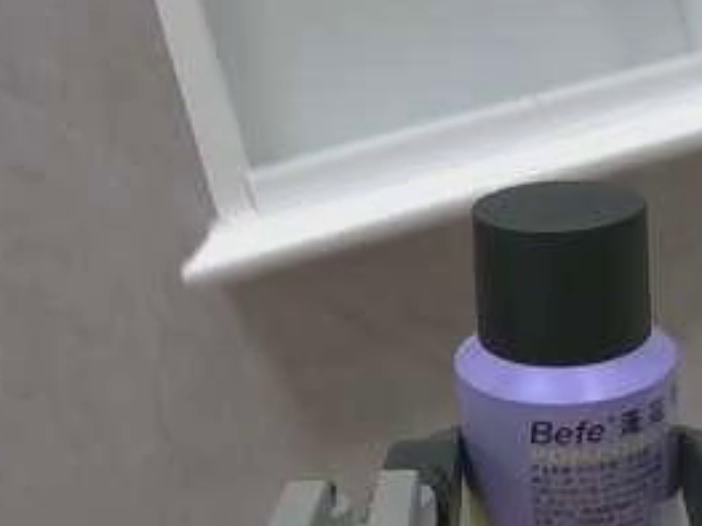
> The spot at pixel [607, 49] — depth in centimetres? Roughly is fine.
60cm
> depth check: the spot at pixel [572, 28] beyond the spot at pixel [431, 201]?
Yep
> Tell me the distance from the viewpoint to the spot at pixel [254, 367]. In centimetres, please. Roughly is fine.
61cm
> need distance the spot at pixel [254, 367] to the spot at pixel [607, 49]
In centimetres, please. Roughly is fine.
27cm
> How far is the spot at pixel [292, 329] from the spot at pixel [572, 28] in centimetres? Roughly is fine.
24cm
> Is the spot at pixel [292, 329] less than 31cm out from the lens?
Nope
